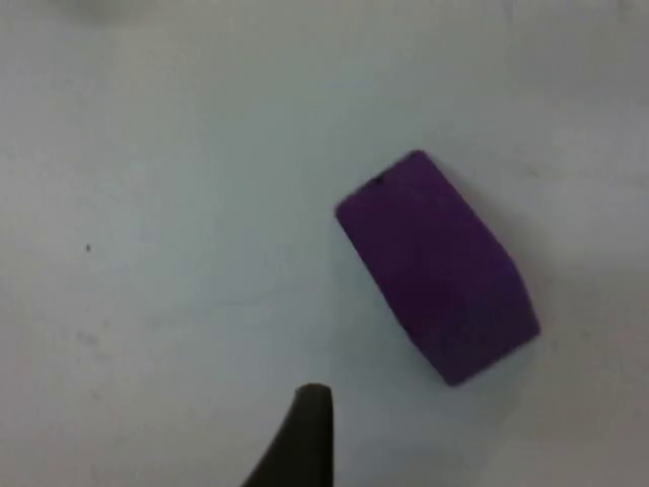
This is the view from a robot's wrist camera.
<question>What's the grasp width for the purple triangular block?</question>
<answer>Approx. 2.9 cm.</answer>
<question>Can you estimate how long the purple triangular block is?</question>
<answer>Approx. 6.0 cm.</answer>
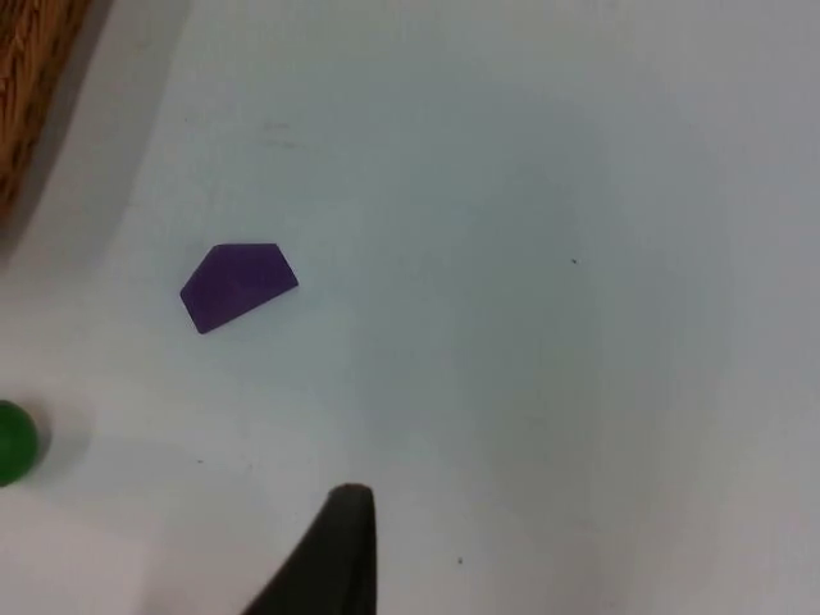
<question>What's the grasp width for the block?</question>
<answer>Approx. 3.7 cm.</answer>
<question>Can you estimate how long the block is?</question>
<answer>Approx. 5.8 cm.</answer>
